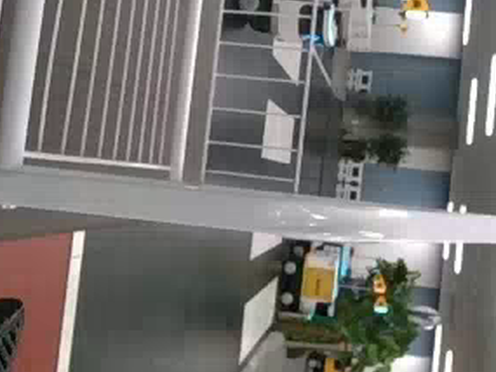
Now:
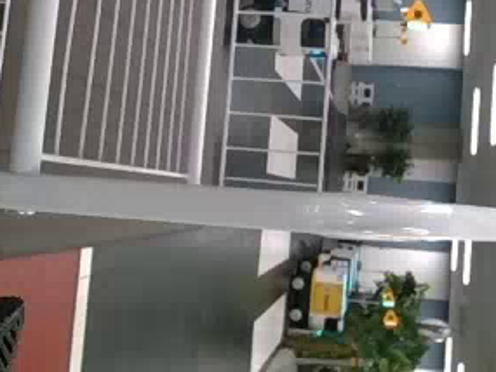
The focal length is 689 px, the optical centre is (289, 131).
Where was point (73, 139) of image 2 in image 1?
[57, 136]
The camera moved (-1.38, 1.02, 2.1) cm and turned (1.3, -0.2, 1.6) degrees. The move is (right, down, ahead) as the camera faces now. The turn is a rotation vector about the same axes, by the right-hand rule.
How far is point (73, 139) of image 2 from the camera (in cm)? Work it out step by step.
Match in image 1: (57, 136)
Lens distortion: small
With the camera's turn undone = (57, 136) rotated by (-1.3, 0.2, -1.6) degrees = (60, 158)
Shift in y = 158 - 139 = 19 px
Pixels from centre = 158 - 131 = 27 px
Depth = (focal length × move down - pixels from centre × move ahead) / shift = (689 × 1.02 - 27 × 2.1) / 19 = (702.78 - 56.7) / 19 = 646.08 / 19 = 34.0 cm
